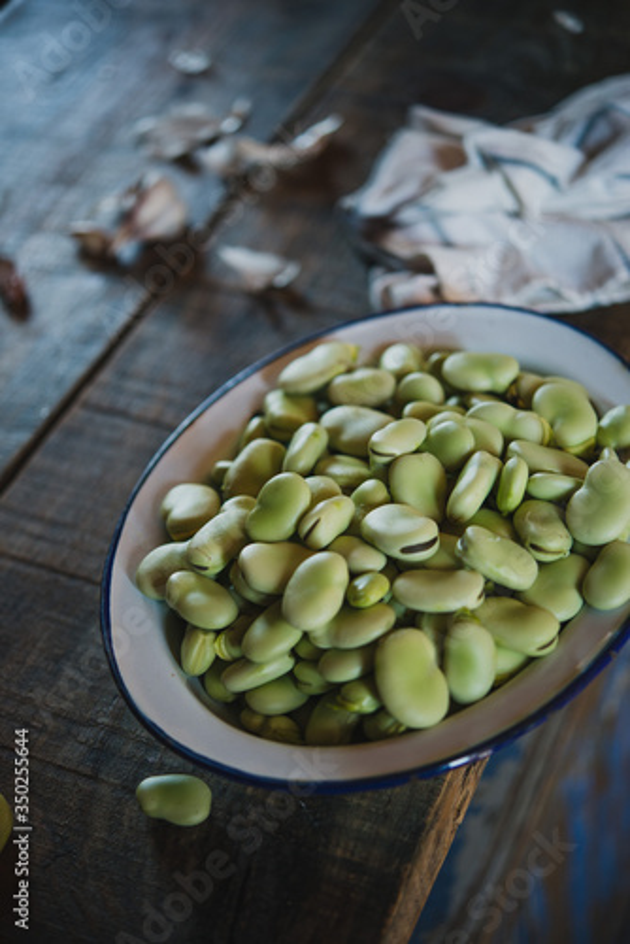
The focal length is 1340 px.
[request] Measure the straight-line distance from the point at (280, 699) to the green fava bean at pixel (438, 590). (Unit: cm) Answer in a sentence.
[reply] That's roughly 5.6cm.
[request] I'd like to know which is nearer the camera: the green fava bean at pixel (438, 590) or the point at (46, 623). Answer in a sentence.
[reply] That's the green fava bean at pixel (438, 590).
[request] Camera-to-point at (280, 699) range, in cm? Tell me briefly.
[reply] About 38.3cm from the camera.
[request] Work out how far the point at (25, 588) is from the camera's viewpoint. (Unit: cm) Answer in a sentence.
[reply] Its depth is about 47.4cm.
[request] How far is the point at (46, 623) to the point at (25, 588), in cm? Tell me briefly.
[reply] 2.1cm or so.
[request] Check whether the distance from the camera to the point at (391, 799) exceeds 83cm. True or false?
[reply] False
